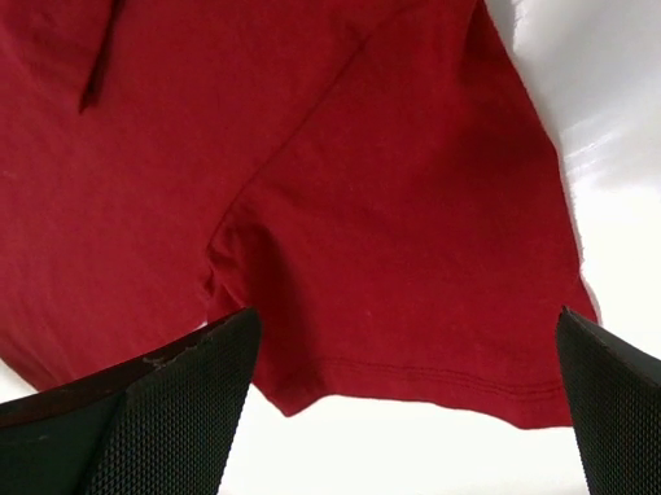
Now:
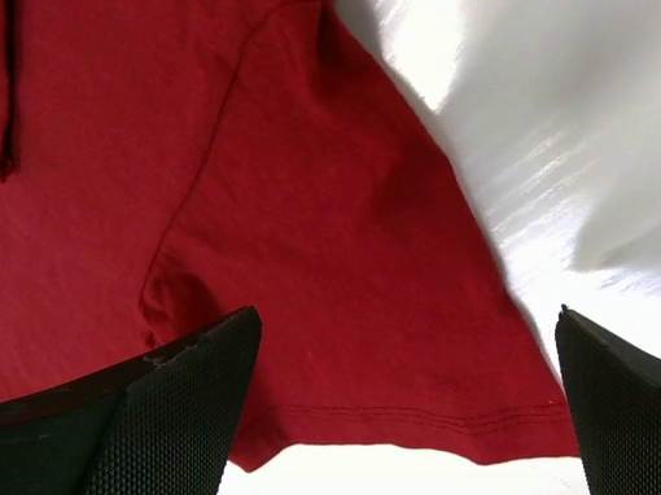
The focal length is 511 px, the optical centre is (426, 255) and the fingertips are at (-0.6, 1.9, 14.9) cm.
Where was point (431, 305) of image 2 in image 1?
[504, 278]
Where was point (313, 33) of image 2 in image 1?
[466, 21]
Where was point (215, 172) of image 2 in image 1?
[313, 133]
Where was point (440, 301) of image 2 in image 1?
[514, 275]
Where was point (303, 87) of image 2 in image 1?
[438, 68]
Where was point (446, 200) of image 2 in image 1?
[543, 182]
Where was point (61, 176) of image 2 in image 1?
[143, 116]
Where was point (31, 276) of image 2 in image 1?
[84, 207]
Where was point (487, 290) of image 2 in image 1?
[563, 269]
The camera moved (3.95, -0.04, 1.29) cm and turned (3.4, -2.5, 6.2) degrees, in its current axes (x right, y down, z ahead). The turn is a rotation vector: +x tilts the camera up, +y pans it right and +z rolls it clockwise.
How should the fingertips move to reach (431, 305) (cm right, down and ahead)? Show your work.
In image 1: (504, 278)
Lens distortion: small
Corrected for the turn = (504, 278) rotated by (-3.4, 2.5, -6.2) degrees = (531, 299)
Disparity in x = 531 - 431 = 100 px
Pixels from centre = 531 - 426 = 105 px
Depth = (focal length * move right - pixels from centre * move ahead) / disparity = (511 * 3.95 - 105 * 1.29) / 100 = (2018.45 - 135.45) / 100 = 1883 / 100 = 18.8 cm
Right of the camera = (x - centre x) * depth / focal length = (431 - 426) * 18.8 / 511 = 0.2 cm
Down from the camera = (y - centre y) * depth / focal length = (305 - 255) * 18.8 / 511 = 1.8 cm
Offset = (right, down, depth) - fingertips = (0.2, 1.8, 18.8) - (-0.6, 1.9, 14.9) = (0.8, -0.1, 3.9) cm
Between the fingers? no
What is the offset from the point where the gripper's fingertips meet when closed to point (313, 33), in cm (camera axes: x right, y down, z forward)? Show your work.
In image 1: (466, 21)
Lens distortion: small
Corrected for the turn = (466, 21) rotated by (-3.4, 2.5, -6.2) degrees = (464, 52)
Disparity in x = 464 - 313 = 151 px
Pixels from centre = 464 - 426 = 38 px
Depth = (focal length * move right - pixels from centre * move ahead) / disparity = (511 * 3.95 - 38 * 1.29) / 151 = (2018.45 - 49.02) / 151 = 1969.43 / 151 = 13.0 cm
Right of the camera = (x - centre x) * depth / focal length = (313 - 426) * 13.0 / 511 = -2.9 cm
Down from the camera = (y - centre y) * depth / focal length = (33 - 255) * 13.0 / 511 = -5.6 cm
Offset = (right, down, depth) - fingertips = (-2.9, -5.6, 13.0) - (-0.6, 1.9, 14.9) = (-2.3, -7.5, -1.9) cm
Between the fingers? no
